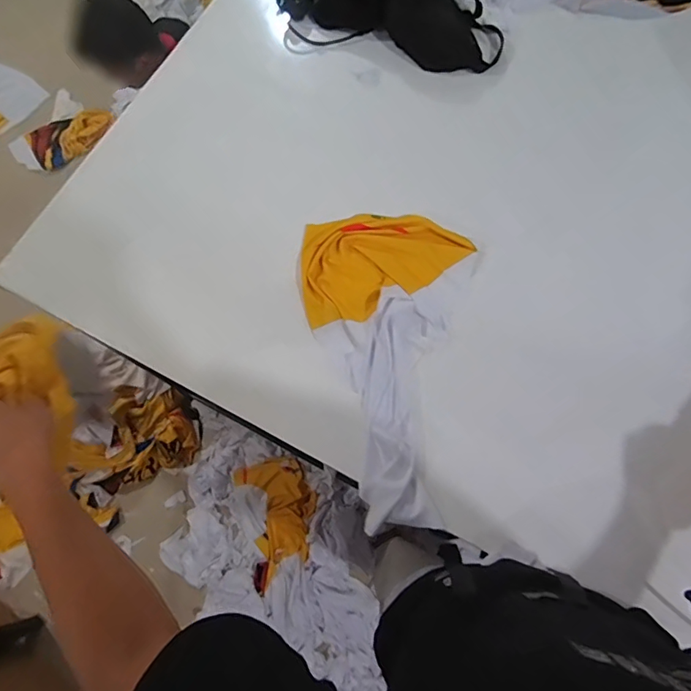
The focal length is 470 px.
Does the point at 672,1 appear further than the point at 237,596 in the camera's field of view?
No

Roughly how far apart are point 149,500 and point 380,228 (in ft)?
4.000

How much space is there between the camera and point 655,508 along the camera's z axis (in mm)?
636

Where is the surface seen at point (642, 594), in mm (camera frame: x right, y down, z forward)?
(385, 323, 612)

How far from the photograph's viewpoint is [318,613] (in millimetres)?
1361

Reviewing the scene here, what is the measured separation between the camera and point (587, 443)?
680 mm

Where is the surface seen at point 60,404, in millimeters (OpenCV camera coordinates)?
(-396, 81, 657)

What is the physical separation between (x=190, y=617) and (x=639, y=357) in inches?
53.45

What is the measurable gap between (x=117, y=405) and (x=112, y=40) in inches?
39.20

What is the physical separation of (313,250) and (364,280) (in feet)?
0.313

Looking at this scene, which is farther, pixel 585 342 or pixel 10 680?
pixel 10 680

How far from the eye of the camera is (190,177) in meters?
0.855

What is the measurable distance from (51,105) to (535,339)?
2.326 meters

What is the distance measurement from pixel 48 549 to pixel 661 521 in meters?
0.720

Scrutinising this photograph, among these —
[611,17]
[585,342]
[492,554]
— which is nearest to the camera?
[492,554]

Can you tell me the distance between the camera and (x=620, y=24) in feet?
2.884

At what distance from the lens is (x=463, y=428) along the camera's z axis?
692 millimetres

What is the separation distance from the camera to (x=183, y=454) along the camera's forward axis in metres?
1.546

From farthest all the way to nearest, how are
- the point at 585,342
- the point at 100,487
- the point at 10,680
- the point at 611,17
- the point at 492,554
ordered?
the point at 100,487
the point at 10,680
the point at 611,17
the point at 585,342
the point at 492,554

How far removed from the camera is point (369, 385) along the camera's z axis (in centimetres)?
69.3

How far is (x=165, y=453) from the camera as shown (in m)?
1.528

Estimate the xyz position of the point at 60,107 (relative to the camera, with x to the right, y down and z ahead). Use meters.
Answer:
(-1.243, -1.040, 2.060)
